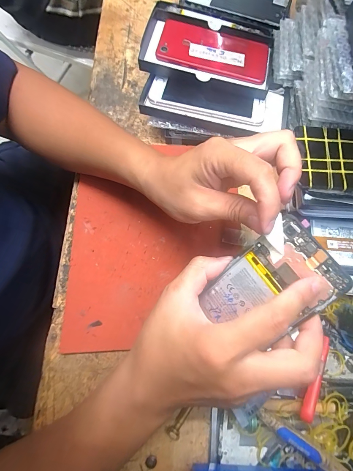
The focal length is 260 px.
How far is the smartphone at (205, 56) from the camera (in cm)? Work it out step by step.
Edge pixels: (159, 38), (268, 67)
True size across the line of sight: about 16.1 cm
Size in pixels = sqrt((268 - 159)^2 + (67 - 38)^2) = 113 px
Distance from the camera = focal length * true size / size in pixels = 260 * 16.1 / 113 = 37.0 cm
